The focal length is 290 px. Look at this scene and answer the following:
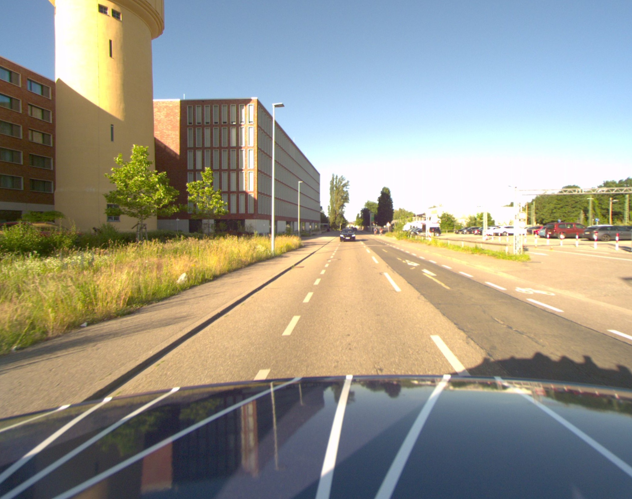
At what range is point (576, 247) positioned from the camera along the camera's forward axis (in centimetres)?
1845

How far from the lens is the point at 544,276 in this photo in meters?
9.50

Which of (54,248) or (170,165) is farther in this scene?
(170,165)

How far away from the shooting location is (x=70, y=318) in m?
5.26

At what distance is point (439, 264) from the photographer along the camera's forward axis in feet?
44.2

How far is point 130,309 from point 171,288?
5.76 feet

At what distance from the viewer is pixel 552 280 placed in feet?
29.4

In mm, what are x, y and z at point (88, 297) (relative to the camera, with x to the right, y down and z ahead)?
(-4035, 850, 5824)

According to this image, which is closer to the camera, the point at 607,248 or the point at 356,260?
the point at 356,260

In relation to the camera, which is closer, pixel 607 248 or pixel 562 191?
pixel 562 191

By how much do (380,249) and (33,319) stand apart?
753 inches

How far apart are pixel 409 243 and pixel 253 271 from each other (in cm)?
2231

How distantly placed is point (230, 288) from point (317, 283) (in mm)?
2555

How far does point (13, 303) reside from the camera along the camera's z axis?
665 cm

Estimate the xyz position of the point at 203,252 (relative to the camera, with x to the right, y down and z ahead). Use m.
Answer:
(-4.52, 0.10, 12.58)

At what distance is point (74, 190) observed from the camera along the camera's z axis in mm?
32106

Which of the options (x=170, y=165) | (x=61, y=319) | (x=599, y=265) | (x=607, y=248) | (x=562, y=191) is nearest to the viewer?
(x=61, y=319)

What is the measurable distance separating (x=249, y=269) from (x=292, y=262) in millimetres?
3021

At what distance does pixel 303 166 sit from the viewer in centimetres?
7561

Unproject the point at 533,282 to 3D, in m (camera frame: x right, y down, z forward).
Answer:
(7.26, 1.10, 8.89)

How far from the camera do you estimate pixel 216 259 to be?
1042 cm

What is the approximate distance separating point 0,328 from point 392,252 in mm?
18032

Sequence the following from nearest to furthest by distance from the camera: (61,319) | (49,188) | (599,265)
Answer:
(61,319) < (599,265) < (49,188)
